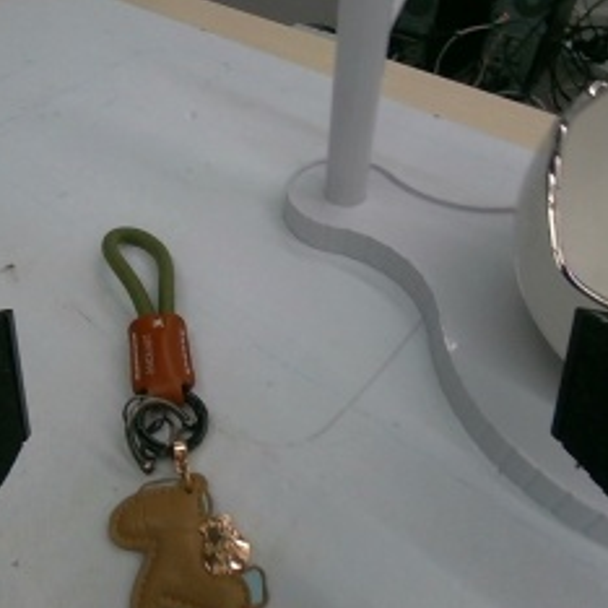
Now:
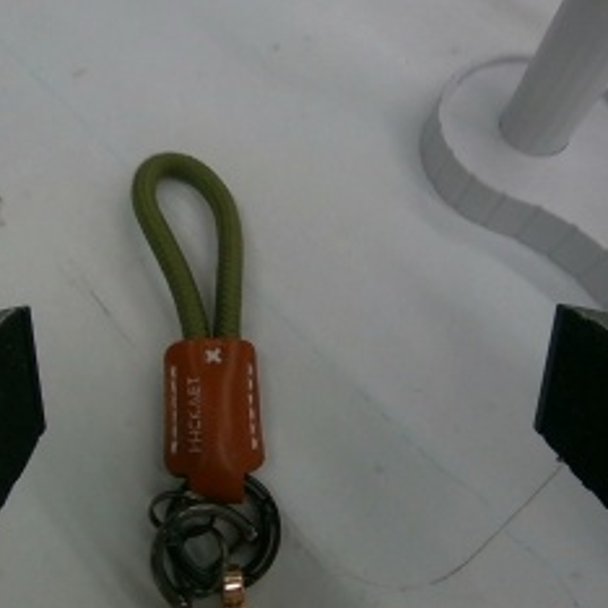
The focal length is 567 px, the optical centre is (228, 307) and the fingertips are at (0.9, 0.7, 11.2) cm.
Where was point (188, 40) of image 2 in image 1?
[133, 170]
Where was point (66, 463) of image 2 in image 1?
[65, 406]
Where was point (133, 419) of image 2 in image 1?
[110, 375]
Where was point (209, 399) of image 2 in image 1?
[157, 346]
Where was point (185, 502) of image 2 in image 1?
[146, 405]
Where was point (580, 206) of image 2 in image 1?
[374, 228]
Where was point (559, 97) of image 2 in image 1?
[346, 169]
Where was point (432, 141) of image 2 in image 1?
[287, 207]
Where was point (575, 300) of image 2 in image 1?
[384, 283]
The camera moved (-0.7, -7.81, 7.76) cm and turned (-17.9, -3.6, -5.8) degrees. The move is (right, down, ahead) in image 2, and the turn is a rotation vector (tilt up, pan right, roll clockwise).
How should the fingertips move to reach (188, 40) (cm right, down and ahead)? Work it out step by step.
In image 1: (133, 170)
Lens distortion: small
Without the rotation = (133, 170) rotated by (17.9, 3.6, 5.8) degrees = (185, -47)
Disparity in y = -47 − 40 = -87 px
Pixels from centre = -47 − 307 = -354 px
Depth = (focal length × move down − pixels from centre × move ahead) / disparity = (567 × (-7.81) − (-354) × 7.76) / (-87) = (-4428.27 − (-2747.04)) / (-87) = -1681.23 / (-87) = 19.3 cm
Right of the camera = (x − centre x) × depth / focal length = (188 − 228) × 19.3 / 567 = -1.4 cm
Down from the camera = (y − centre y) × depth / focal length = (40 − 307) × 19.3 / 567 = -9.1 cm
Offset = (right, down, depth) − fingertips = (-1.4, -9.1, 19.3) − (0.9, 0.7, 11.2) = (-2.3, -9.8, 8.1) cm
Between the fingers? no
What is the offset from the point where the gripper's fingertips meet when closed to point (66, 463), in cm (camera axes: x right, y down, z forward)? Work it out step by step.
In image 1: (65, 406)
Lens distortion: small
Without the rotation = (65, 406) rotated by (17.9, 3.6, 5.8) degrees = (103, 212)
Disparity in y = 212 − 463 = -251 px
Pixels from centre = 212 − 307 = -95 px
Depth = (focal length × move down − pixels from centre × move ahead) / disparity = (567 × (-7.81) − (-95) × 7.76) / (-251) = (-4428.27 − (-737.2)) / (-251) = -3691.07 / (-251) = 14.7 cm
Right of the camera = (x − centre x) × depth / focal length = (66 − 228) × 14.7 / 567 = -4.2 cm
Down from the camera = (y − centre y) × depth / focal length = (463 − 307) × 14.7 / 567 = 4.0 cm
Offset = (right, down, depth) − fingertips = (-4.2, 4.0, 14.7) − (0.9, 0.7, 11.2) = (-5.1, 3.3, 3.5) cm
Between the fingers? no
